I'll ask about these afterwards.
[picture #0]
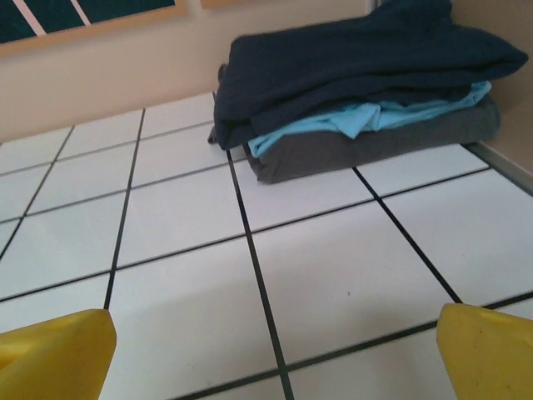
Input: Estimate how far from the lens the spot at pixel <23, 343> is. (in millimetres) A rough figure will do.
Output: 71 millimeters.
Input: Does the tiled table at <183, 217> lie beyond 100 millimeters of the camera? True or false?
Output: true
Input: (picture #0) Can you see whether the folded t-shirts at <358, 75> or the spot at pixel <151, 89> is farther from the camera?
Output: The spot at pixel <151, 89> is farther.
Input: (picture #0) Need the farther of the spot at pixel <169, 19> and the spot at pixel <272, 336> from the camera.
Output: The spot at pixel <169, 19>, I'd say.
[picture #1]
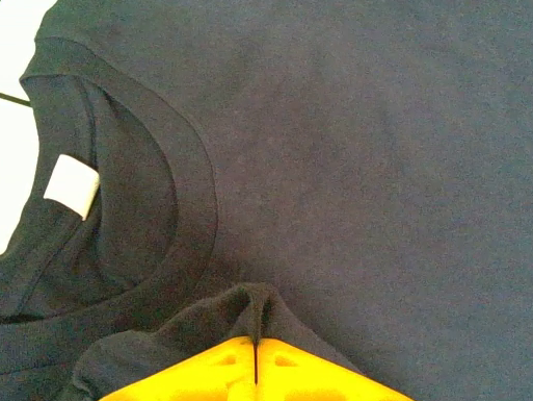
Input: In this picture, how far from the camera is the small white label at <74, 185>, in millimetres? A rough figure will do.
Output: It's about 206 millimeters away.
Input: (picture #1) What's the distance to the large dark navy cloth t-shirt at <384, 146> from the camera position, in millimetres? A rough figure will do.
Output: About 282 millimeters.
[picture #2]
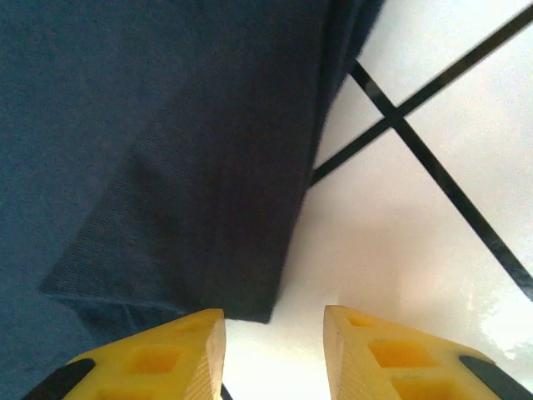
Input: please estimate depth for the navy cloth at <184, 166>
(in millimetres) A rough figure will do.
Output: I'd estimate 116 millimeters.
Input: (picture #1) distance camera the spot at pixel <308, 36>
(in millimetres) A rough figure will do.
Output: 297 millimeters or so.
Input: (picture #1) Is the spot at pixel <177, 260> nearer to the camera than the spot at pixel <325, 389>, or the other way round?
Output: The spot at pixel <325, 389> is the nearer one.
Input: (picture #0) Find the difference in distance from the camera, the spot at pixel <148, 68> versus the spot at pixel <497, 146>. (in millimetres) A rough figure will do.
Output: The spot at pixel <148, 68> is farther by 174 millimeters.
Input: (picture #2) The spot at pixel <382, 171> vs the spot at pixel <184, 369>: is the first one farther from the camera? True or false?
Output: true
